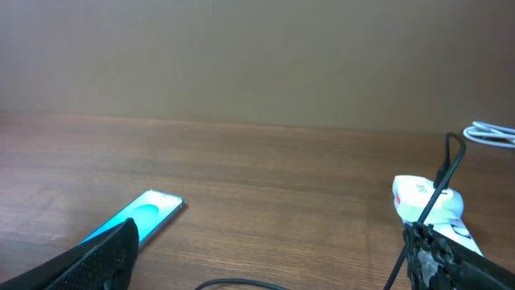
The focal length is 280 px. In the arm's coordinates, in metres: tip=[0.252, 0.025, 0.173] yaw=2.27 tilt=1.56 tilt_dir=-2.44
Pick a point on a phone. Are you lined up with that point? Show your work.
Phone: at (156, 206)
Spot straight below the gripper: below the image
Error right in the image ≈ -0.159 m
Error up in the image ≈ 0.227 m
Image right, in the arm's axes = (cos(yaw), sin(yaw)) = (cos(2.27), sin(2.27)) = (-0.644, 0.765)
Image up, in the arm's axes = (-sin(yaw), cos(yaw)) = (-0.765, -0.644)
Move = error right × image right + error up × image up = -0.159 × (-0.644, 0.765) + 0.227 × (-0.765, -0.644) = (-0.071, -0.268) m
Target = tip + move = (0.252, 0.025) + (-0.071, -0.268) = (0.181, -0.243) m
Length of the move = √((-0.071)² + (-0.268)²) = 0.277 m
Lined up (within 0.02 m)? 0.277 ≥ 0.02, so no
